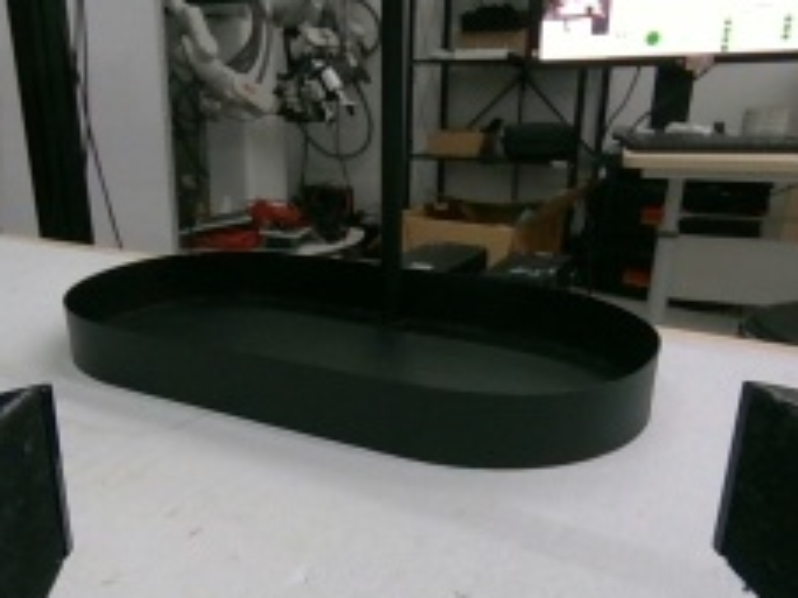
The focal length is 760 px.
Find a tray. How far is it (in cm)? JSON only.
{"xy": [519, 400], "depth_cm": 26.6}
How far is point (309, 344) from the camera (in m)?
0.41
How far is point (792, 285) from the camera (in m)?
1.70
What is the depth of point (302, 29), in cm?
307.1
